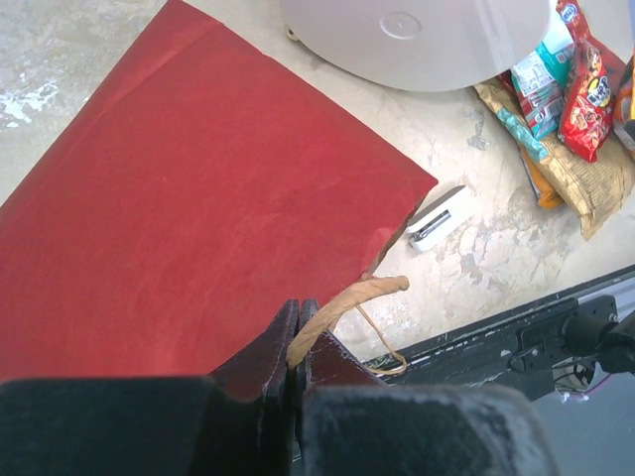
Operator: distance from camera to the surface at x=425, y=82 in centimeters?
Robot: 42.9 cm
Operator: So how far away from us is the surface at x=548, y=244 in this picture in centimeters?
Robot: 58.1 cm
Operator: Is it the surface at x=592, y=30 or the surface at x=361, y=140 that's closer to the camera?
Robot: the surface at x=361, y=140
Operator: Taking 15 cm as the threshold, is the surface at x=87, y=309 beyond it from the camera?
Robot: yes
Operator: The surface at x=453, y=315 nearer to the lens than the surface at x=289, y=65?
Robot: no
